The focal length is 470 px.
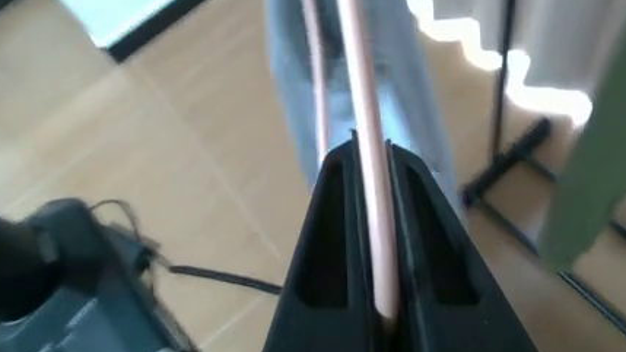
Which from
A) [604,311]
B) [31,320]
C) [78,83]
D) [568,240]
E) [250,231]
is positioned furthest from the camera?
[78,83]

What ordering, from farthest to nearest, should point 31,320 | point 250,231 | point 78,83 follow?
point 78,83 > point 250,231 > point 31,320

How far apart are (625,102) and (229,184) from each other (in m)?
1.17

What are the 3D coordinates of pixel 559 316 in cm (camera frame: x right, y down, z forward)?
(51.3, 29.1, 96.2)

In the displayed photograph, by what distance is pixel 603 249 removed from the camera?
38.57 inches

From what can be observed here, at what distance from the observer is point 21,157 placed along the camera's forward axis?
6.224 feet

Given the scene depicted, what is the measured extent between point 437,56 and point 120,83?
1201mm

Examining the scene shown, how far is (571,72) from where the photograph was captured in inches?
40.87

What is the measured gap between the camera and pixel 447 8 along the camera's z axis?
4.110ft

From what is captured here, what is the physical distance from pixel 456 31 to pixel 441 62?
0.09m

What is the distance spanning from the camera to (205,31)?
5.832ft

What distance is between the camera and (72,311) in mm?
439

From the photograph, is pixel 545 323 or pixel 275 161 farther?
pixel 275 161

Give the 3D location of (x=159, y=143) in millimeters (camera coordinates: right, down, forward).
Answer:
(-516, -108, 1644)

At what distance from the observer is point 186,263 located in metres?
1.39

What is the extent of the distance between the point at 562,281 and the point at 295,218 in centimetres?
67.6

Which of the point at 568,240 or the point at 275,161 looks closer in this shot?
the point at 568,240

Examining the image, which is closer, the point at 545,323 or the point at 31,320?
the point at 31,320

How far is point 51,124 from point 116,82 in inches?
12.10

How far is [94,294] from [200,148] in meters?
1.16

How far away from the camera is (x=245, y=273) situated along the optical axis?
4.277 feet

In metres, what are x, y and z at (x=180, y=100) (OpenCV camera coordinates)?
(-0.461, -0.264, 1.693)

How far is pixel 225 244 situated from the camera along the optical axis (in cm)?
137.2
